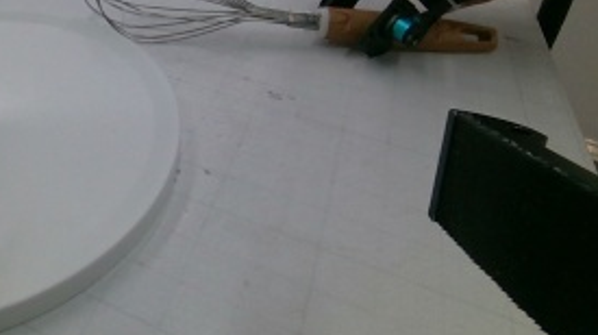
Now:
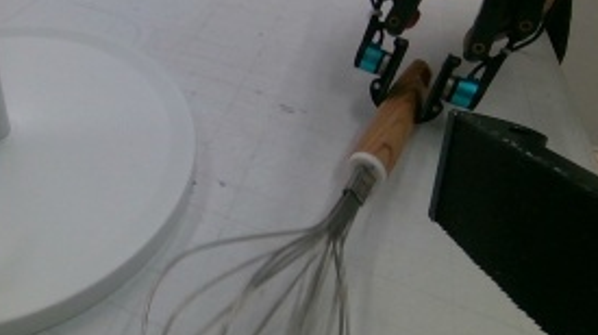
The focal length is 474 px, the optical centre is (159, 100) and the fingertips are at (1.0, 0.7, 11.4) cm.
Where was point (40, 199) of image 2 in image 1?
[18, 188]
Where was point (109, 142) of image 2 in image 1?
[91, 129]
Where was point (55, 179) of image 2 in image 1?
[34, 168]
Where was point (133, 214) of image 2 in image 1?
[114, 203]
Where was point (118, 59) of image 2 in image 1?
[101, 45]
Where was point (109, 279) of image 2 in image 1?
[88, 271]
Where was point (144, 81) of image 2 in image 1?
[128, 67]
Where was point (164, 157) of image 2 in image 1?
[147, 145]
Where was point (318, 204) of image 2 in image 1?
[306, 193]
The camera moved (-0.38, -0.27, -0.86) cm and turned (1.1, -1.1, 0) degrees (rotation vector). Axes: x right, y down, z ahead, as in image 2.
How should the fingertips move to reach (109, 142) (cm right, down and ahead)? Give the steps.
Same point in image 1: (91, 129)
Lens distortion: small
Corrected for the turn = (91, 129) rotated by (-1.1, 1.1, 0) degrees = (100, 138)
Shift in x = 100 - 109 = -9 px, too small to triangulate
Estimated depth ~ 23.9 cm
Right of the camera = (x - centre x) * depth / focal length = (109 - 159) * 23.9 / 474 = -2.5 cm
Down from the camera = (y - centre y) * depth / focal length = (142 - 100) * 23.9 / 474 = 2.1 cm
Offset = (right, down, depth) - fingertips = (-2.5, 2.1, 23.9) - (1.0, 0.7, 11.4) = (-3.5, 1.4, 12.5) cm
Between the fingers? no
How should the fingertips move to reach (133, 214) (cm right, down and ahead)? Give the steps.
Same point in image 1: (114, 203)
Lens distortion: small
Corrected for the turn = (114, 203) rotated by (-1.1, 1.1, 0) degrees = (123, 212)
Shift in x = 123 - 133 = -10 px
Pixels from centre = 123 - 159 = -36 px
Depth = (focal length * move right - pixels from centre * move ahead) / shift = (474 * (-0.38) - (-36) * (-0.86)) / (-10) = (-180.12 - 30.96) / (-10) = -211.08 / (-10) = 21.1 cm
Right of the camera = (x - centre x) * depth / focal length = (133 - 159) * 21.1 / 474 = -1.2 cm
Down from the camera = (y - centre y) * depth / focal length = (214 - 100) * 21.1 / 474 = 5.1 cm
Offset = (right, down, depth) - fingertips = (-1.2, 5.1, 21.1) - (1.0, 0.7, 11.4) = (-2.2, 4.4, 9.7) cm
Between the fingers? no
